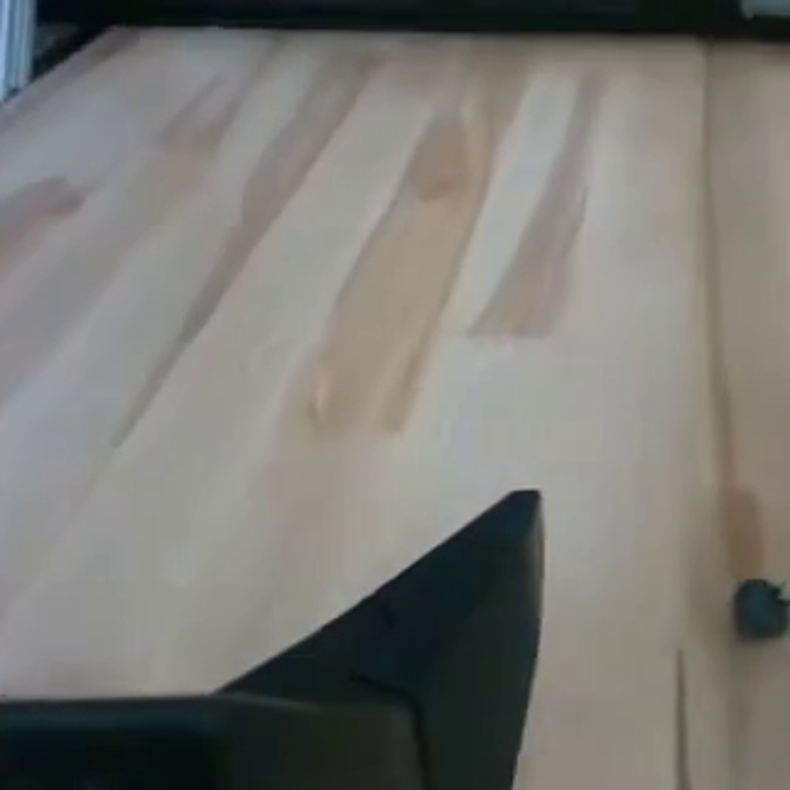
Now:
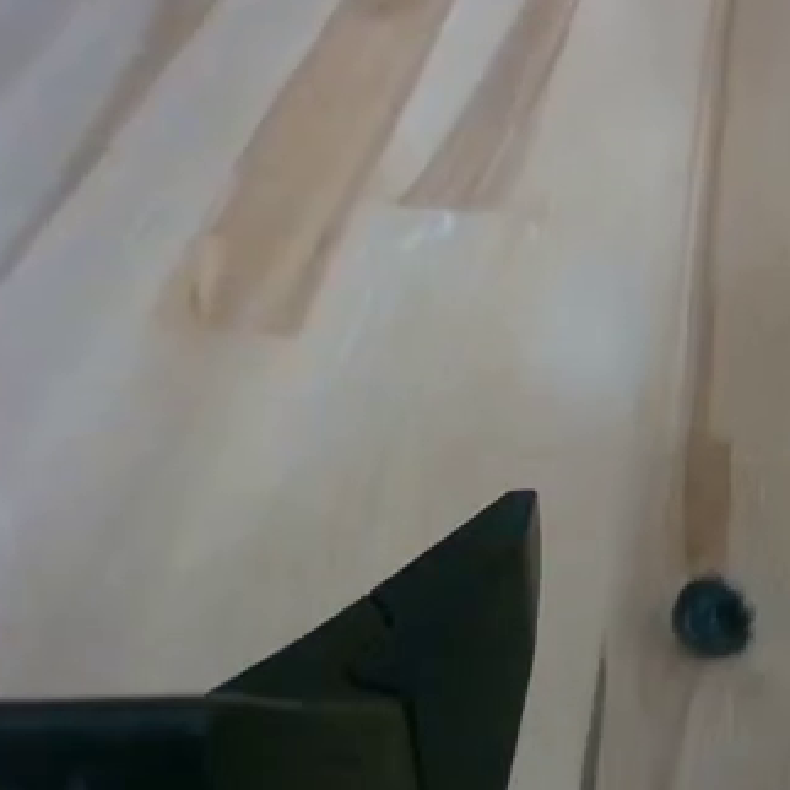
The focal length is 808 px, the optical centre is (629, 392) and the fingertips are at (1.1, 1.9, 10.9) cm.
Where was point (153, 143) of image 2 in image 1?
[259, 296]
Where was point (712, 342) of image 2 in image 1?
[729, 423]
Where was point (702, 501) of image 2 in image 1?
[737, 531]
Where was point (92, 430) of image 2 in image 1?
[242, 507]
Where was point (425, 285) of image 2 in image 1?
[498, 393]
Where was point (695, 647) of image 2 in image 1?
[751, 630]
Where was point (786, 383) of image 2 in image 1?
out of view
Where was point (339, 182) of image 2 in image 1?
[417, 322]
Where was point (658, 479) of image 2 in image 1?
[702, 517]
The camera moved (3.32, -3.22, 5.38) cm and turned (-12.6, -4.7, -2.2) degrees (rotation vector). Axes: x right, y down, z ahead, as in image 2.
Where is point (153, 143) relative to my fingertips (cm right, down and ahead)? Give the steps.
In image 1: (259, 296)
Lens distortion: small
With the camera's turn undone = (259, 296) rotated by (12.6, 4.7, 2.2) degrees = (327, 101)
Disparity in x = 327 - 153 = 174 px
Pixels from centre = 327 - 629 = -302 px
Depth = (focal length * move right - pixels from centre * move ahead) / disparity = (808 * 3.32 - (-302) * 5.38) / 174 = (2682.56 - (-1624.76)) / 174 = 4307.32 / 174 = 24.8 cm
Right of the camera: about -14.8 cm
Down from the camera: about -7.7 cm
Offset = (right, down, depth) - fingertips = (-14.8, -7.7, 24.8) - (1.1, 1.9, 10.9) = (-15.9, -9.6, 13.9) cm
Would the fingertips close on that exact spot? no
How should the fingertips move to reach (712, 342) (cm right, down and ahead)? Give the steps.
In image 1: (729, 423)
Lens distortion: small
With the camera's turn undone = (729, 423) rotated by (12.6, 4.7, 2.2) degrees = (802, 248)
Disparity in y = 248 - 342 = -94 px
Pixels from centre = 248 - 392 = -144 px
Depth = (focal length * move down - pixels from centre * move ahead) / disparity = (808 * (-3.22) - (-144) * 5.38) / (-94) = (-2601.76 - (-774.72)) / (-94) = -1827.04 / (-94) = 19.4 cm
Right of the camera = (x - centre x) * depth / focal length = (712 - 629) * 19.4 / 808 = 2.0 cm
Down from the camera = (y - centre y) * depth / focal length = (342 - 392) * 19.4 / 808 = -1.2 cm
Offset = (right, down, depth) - fingertips = (2.0, -1.2, 19.4) - (1.1, 1.9, 10.9) = (0.9, -3.1, 8.5) cm
Would the fingertips close on that exact spot? no
